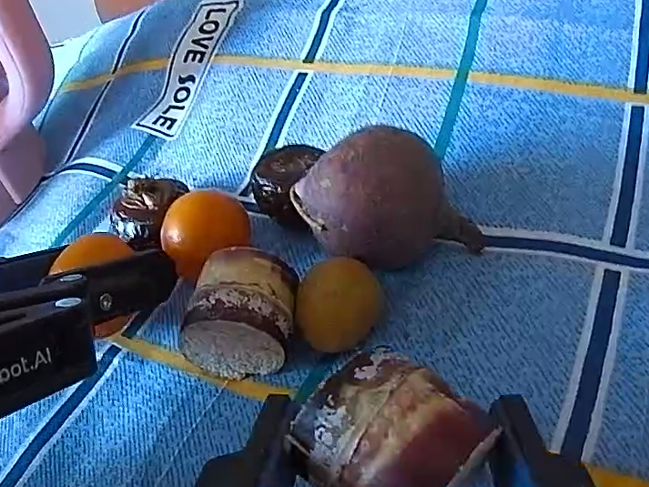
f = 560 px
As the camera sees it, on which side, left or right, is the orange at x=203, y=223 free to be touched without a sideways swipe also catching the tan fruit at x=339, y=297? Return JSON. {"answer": "left"}
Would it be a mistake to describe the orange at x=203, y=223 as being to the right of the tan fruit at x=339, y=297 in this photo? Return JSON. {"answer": "yes"}
